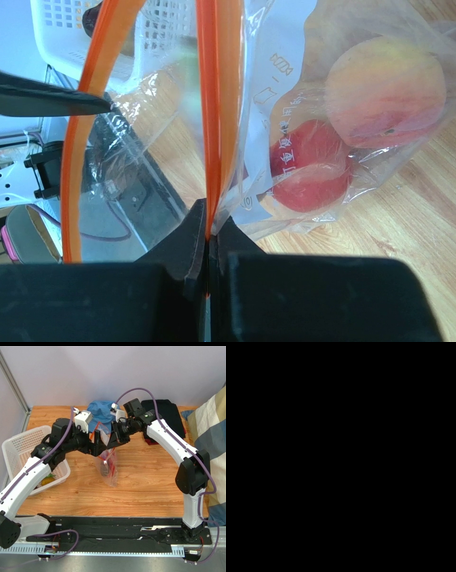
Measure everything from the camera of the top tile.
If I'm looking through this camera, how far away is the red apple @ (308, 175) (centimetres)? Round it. approximately 27 cm
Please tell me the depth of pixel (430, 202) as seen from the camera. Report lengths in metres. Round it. approximately 0.26 m
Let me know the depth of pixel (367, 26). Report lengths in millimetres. approximately 257 mm
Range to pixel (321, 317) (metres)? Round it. approximately 0.03 m
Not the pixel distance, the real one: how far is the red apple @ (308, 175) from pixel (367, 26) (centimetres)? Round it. approximately 13 cm
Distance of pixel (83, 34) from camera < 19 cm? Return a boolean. false
